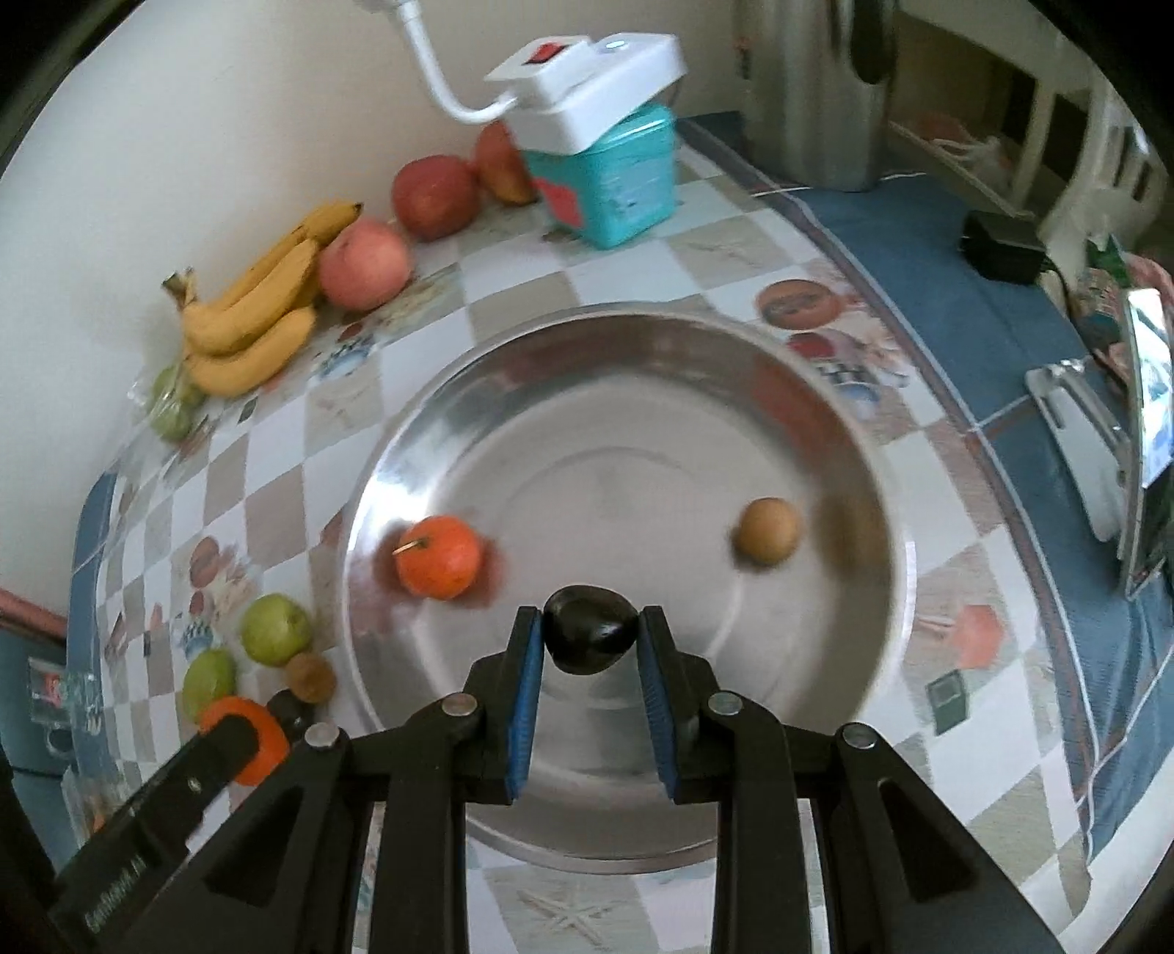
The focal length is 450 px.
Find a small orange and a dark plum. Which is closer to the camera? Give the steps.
Small orange: pixel (437, 565), depth: about 17.3 cm
Dark plum: pixel (589, 630), depth: about 11.4 cm
Comparison: 11.4 < 17.3
Closer: dark plum
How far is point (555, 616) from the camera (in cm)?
11.7
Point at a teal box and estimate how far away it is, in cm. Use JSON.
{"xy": [613, 183], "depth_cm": 20.5}
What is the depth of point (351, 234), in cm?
24.3
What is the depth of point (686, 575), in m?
0.18
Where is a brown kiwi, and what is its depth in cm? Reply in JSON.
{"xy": [768, 530], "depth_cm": 15.5}
